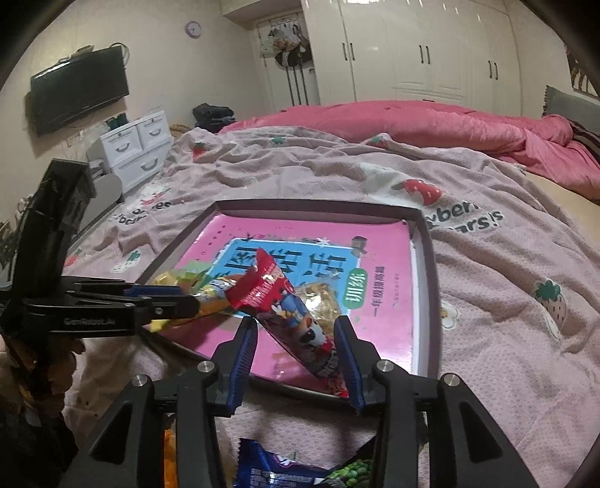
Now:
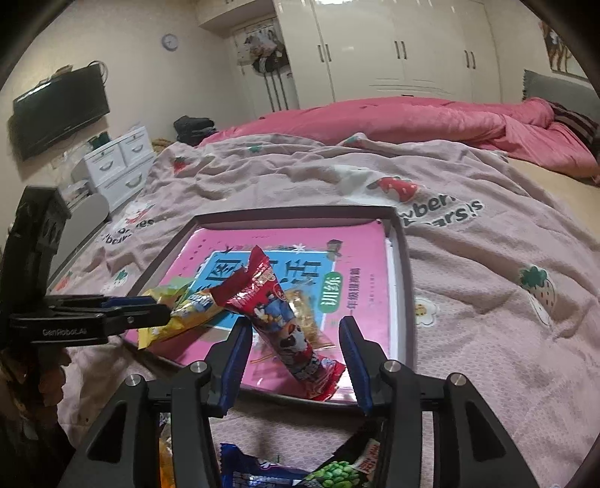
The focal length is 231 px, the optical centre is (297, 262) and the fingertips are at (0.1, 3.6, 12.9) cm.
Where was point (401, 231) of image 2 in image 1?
[426, 233]
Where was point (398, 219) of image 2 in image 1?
[424, 222]
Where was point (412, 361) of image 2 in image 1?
[437, 364]
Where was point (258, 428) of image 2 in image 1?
[275, 423]
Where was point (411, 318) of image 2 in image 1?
[438, 321]
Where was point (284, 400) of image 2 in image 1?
[304, 395]
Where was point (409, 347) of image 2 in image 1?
[434, 349]
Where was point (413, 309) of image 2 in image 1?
[440, 312]
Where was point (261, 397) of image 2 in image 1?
[280, 392]
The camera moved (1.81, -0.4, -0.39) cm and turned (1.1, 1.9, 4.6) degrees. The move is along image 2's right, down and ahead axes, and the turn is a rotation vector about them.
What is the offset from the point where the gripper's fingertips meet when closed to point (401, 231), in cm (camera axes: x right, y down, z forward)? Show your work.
Match in image 1: (426, 233)
Lens distortion: too large to triangulate
Estimated depth ≈ 22.7 cm
Right of the camera ≈ 11.1 cm
Down from the camera ≈ -3.4 cm
Offset = (right, down, depth) - fingertips = (11.1, -3.4, 22.7) - (0.1, 3.6, 12.9) = (11.0, -7.0, 9.8) cm
Would the fingertips close on that exact spot? no
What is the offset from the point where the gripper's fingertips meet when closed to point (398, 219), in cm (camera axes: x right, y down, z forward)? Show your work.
Match in image 1: (424, 222)
Lens distortion: too large to triangulate
Estimated depth ≈ 24.0 cm
Right of the camera ≈ 11.4 cm
Down from the camera ≈ -4.8 cm
Offset = (right, down, depth) - fingertips = (11.4, -4.8, 24.0) - (0.1, 3.6, 12.9) = (11.3, -8.4, 11.1) cm
Would the fingertips close on that exact spot? no
